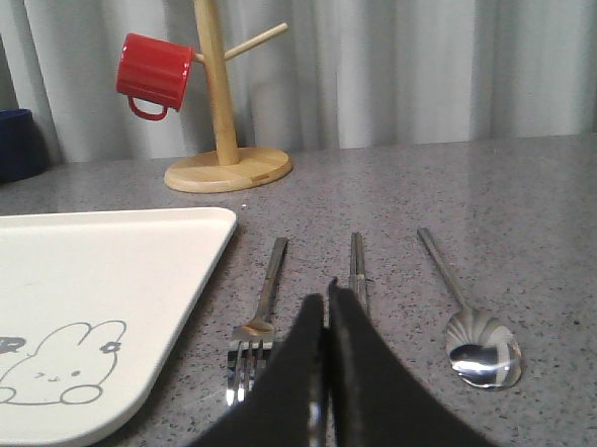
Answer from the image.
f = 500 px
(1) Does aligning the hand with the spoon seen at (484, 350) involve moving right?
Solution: Yes.
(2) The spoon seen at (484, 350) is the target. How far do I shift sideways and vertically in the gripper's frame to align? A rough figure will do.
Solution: In the tool frame, pointing the fingers straight at the spoon seen at (484, 350) calls for a shift of 8 centimetres right and 9 centimetres down.
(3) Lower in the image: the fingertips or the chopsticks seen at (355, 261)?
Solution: The fingertips are lower in the image.
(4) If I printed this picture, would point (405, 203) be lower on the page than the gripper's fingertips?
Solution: No.
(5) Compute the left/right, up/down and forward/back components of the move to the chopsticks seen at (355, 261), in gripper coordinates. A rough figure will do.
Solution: In the gripper's own frame, the offset from the fingertips to the chopsticks seen at (355, 261) is 2 centimetres right, 10 centimetres down and 23 centimetres forward.
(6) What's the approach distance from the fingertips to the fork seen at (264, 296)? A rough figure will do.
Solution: Along the tool axis, the fork seen at (264, 296) sits beyond the tool tip by 18 centimetres.
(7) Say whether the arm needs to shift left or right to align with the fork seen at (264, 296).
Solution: Horizontally, the fork seen at (264, 296) is offset from the gripper to the left.
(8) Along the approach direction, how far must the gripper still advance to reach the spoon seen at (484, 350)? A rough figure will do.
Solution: The gripper's remaining advance to be level with the spoon seen at (484, 350) is 11 centimetres.
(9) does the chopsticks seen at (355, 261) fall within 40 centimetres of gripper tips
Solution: Yes.
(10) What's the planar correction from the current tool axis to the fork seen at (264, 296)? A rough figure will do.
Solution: To line the gripper up with the fork seen at (264, 296) in its own frame, it should move 4 centimetres left and 11 centimetres down.
